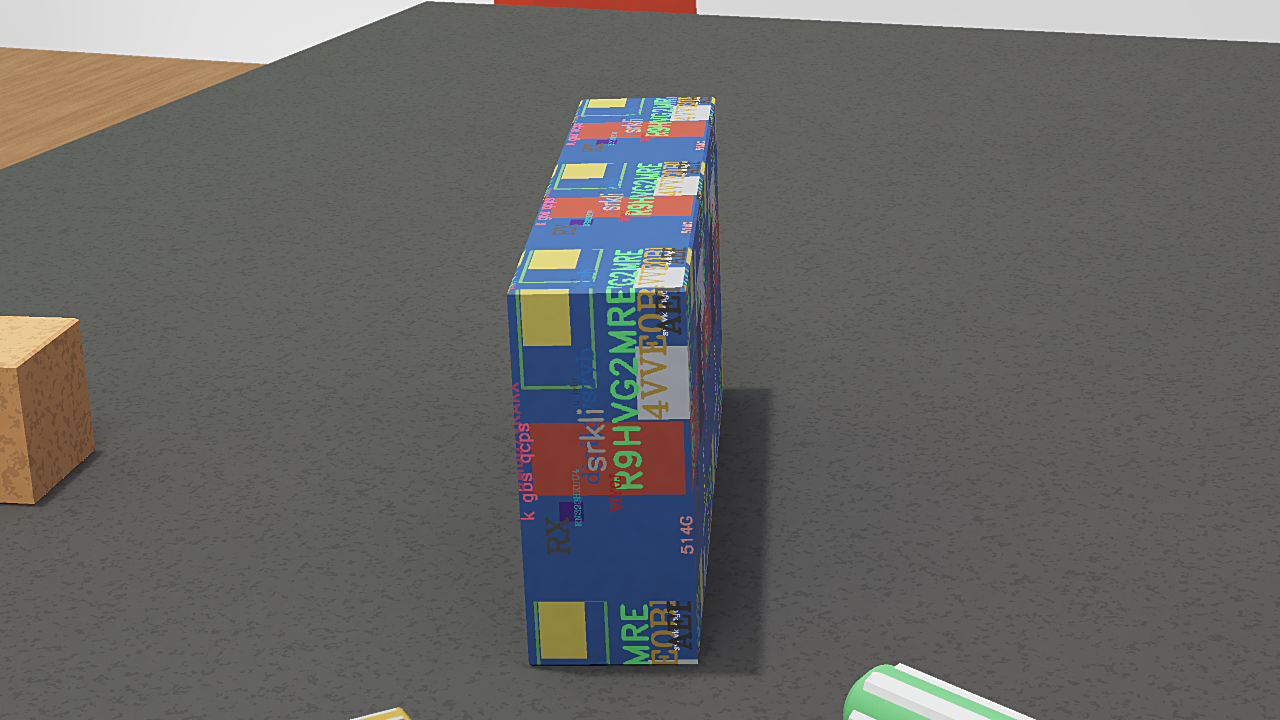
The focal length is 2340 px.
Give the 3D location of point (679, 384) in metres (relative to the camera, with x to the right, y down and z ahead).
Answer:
(0.008, 0.005, 0.502)

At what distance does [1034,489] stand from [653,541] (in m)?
0.140

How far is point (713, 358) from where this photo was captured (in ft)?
2.049

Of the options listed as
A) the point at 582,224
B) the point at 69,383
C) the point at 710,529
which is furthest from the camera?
the point at 69,383

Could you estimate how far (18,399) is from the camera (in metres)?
0.617

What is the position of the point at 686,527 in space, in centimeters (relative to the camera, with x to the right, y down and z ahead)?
(1.0, 3.7, 51.3)

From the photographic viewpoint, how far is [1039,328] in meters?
0.732

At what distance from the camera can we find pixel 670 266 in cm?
51.0

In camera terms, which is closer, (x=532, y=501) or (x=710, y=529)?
(x=532, y=501)

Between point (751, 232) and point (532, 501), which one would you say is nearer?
point (532, 501)

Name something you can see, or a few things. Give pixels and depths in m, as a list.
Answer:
- box (620, 386): 0.503 m

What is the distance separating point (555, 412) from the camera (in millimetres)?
506

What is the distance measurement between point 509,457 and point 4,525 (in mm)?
136

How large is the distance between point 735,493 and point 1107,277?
0.216 meters

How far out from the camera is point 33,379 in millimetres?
624

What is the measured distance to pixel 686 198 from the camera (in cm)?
56.0

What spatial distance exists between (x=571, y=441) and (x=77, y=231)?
1.387ft

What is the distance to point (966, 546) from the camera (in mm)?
580
